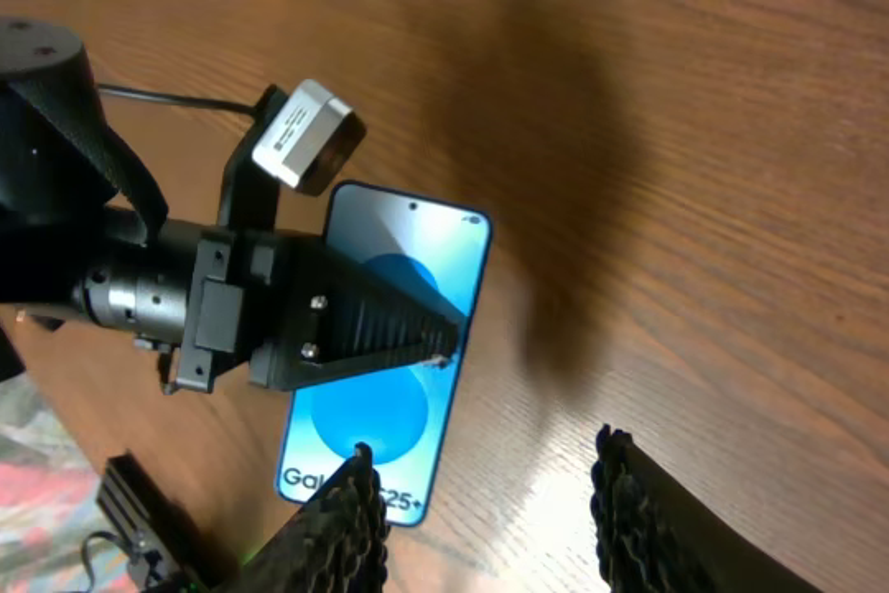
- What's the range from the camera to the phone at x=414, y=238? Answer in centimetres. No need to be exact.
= 24
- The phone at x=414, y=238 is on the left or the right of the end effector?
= left
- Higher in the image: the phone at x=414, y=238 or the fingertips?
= the phone at x=414, y=238
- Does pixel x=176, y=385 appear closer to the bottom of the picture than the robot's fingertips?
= no
